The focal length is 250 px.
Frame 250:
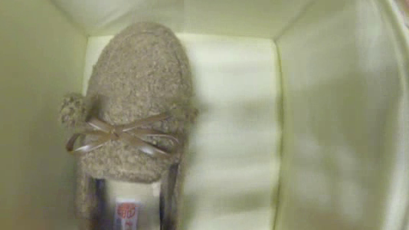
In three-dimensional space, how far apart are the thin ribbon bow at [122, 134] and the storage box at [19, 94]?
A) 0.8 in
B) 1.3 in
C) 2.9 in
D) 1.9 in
C) 2.9 in
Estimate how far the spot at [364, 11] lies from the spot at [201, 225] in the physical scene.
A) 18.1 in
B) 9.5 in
B) 9.5 in
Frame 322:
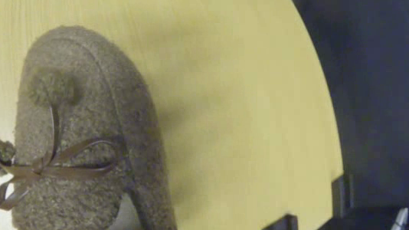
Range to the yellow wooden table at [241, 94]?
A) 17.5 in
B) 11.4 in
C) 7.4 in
B) 11.4 in
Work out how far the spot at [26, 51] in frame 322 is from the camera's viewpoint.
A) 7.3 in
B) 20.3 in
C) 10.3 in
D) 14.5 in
A) 7.3 in
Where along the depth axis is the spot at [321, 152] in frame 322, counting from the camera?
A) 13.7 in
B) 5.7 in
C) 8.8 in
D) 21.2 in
A) 13.7 in
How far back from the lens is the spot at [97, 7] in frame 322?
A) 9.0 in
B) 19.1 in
A) 9.0 in
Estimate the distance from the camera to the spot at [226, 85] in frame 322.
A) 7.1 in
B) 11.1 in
B) 11.1 in
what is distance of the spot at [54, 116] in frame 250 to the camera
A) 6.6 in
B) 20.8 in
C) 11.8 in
A) 6.6 in
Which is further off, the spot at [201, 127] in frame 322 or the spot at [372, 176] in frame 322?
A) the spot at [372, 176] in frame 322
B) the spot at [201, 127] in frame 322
A) the spot at [372, 176] in frame 322
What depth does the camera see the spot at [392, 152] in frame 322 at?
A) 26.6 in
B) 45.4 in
A) 26.6 in
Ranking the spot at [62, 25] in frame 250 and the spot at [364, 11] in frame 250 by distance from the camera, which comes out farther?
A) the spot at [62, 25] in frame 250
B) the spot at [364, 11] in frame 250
A) the spot at [62, 25] in frame 250
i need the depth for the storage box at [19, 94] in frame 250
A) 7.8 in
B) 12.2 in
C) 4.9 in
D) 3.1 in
C) 4.9 in
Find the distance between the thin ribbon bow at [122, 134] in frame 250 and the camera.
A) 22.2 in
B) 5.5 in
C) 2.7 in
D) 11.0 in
B) 5.5 in
